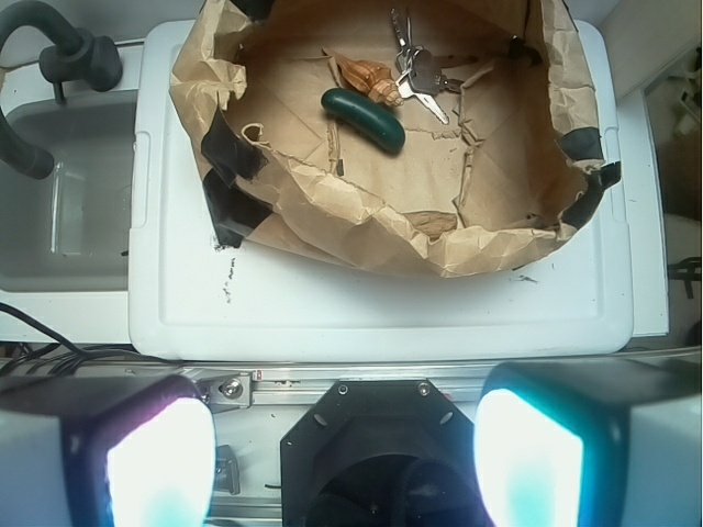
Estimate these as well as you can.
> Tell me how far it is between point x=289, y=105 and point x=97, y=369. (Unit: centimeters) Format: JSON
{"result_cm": 27.5}
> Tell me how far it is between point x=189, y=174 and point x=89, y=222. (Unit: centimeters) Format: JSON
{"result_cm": 10.1}
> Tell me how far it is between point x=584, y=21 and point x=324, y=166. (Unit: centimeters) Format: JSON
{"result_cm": 27.7}
